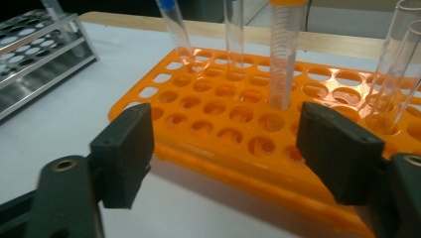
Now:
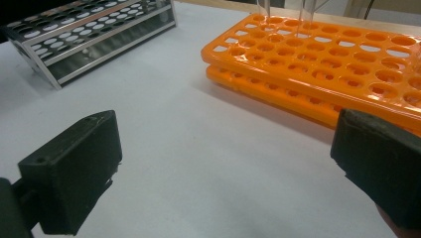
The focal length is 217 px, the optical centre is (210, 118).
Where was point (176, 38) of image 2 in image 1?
[96, 77]
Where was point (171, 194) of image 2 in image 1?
out of view
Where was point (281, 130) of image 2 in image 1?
[222, 214]
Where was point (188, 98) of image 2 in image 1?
hidden
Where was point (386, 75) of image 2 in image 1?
hidden
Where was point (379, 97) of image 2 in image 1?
hidden
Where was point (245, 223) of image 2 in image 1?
out of view
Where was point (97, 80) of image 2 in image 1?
out of view
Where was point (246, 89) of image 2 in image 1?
[174, 159]
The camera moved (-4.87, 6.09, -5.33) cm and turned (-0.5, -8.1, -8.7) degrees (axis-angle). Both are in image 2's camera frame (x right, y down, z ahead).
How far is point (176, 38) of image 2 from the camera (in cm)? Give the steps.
Match in image 1: (96, 77)
Lens distortion: small
Corrected for the turn = (96, 77) rotated by (0.5, 8.1, 8.7) degrees = (139, 64)
Parallax in x = 139 - 176 = -37 px
Pixels from centre = 139 - 210 = -71 px
Depth = (focal length * move right - pixels from centre * move ahead) / parallax = (217 * (-4.87) - (-71) * (-5.33)) / (-37) = (-1056.79 - 378.43) / (-37) = -1435.22 / (-37) = 38.8 cm
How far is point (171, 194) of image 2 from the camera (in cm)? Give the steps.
Match in image 1: out of view, so can't triangulate
Depth by eye: about 17.6 cm
